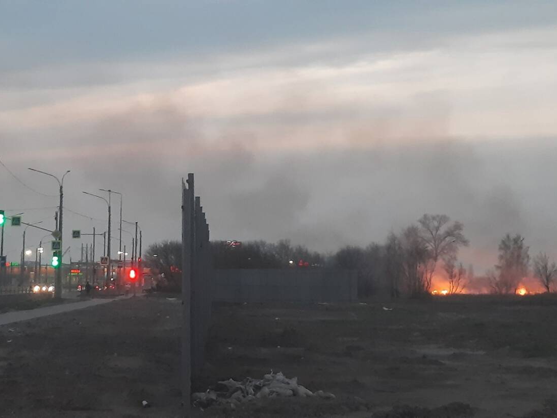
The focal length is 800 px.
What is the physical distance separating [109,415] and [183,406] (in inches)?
46.5

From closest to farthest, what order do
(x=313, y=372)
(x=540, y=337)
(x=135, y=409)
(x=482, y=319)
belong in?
(x=135, y=409) < (x=313, y=372) < (x=540, y=337) < (x=482, y=319)

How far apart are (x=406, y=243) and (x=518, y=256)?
42.1ft

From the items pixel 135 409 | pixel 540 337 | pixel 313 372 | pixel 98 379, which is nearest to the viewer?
pixel 135 409

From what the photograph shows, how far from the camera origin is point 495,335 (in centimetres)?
2703

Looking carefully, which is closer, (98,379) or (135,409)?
(135,409)

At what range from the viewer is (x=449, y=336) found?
1102 inches

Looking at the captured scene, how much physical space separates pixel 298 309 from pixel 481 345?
28517 millimetres

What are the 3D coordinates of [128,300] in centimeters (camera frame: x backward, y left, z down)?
(-5528, 1036, 636)

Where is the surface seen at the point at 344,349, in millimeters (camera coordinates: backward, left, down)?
(-22589, -1870, 3971)

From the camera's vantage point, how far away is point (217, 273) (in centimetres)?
6533

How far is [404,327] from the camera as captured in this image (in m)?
32.5

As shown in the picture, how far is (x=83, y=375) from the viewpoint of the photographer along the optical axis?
47.1 feet

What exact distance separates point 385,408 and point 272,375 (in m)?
2.59

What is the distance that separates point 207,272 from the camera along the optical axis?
23.6 meters

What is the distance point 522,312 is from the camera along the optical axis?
44653 mm

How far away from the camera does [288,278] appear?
215 ft

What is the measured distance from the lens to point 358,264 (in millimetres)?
79792

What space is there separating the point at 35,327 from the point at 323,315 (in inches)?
797

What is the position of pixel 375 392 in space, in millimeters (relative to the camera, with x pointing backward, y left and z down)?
(-14245, -1735, 3279)

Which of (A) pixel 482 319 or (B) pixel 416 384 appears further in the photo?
(A) pixel 482 319

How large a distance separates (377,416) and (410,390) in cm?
418

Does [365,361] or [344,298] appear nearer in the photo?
[365,361]
